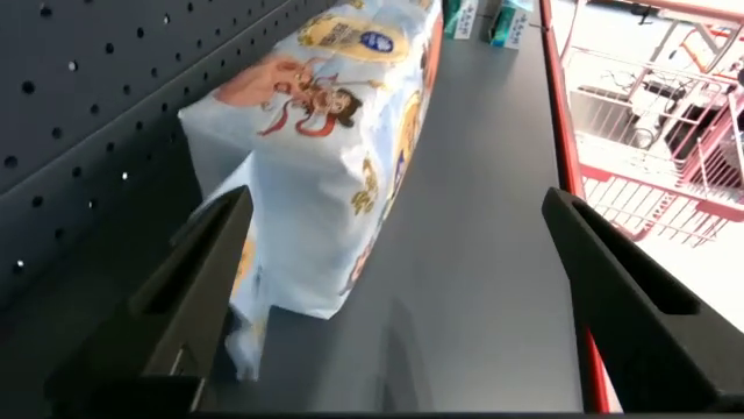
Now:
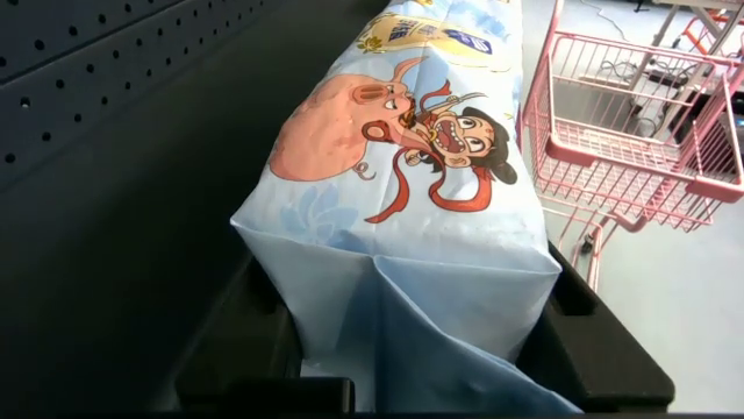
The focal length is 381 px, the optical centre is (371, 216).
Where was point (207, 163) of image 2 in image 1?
hidden
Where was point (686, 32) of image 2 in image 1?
[683, 43]
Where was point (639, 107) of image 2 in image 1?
[637, 117]
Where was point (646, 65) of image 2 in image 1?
[645, 76]
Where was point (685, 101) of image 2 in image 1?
[682, 115]
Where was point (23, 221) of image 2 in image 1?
[134, 239]
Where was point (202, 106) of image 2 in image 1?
hidden
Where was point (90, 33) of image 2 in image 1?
[185, 56]
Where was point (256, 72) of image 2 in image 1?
hidden
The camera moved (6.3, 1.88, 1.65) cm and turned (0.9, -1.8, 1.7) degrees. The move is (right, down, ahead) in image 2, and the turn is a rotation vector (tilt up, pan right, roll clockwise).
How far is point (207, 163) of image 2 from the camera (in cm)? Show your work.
Same point in image 1: hidden, so can't triangulate
Depth ≈ 26.9 cm
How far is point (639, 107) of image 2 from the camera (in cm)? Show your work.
Same point in image 1: (637, 117)
Lens distortion: small
Without the rotation = (637, 117) rotated by (-0.9, 1.8, -1.7) degrees = (651, 113)
Disparity in x = 651 − 639 = 12 px
Pixels from centre = 651 − 371 = 280 px
Depth = (focal length × move right − pixels from centre × move ahead) ÷ disparity = (381 × 6.3 − 280 × 1.65) ÷ 12 = (2400.3 − 462) ÷ 12 = 1938.3 ÷ 12 = 161.5 cm
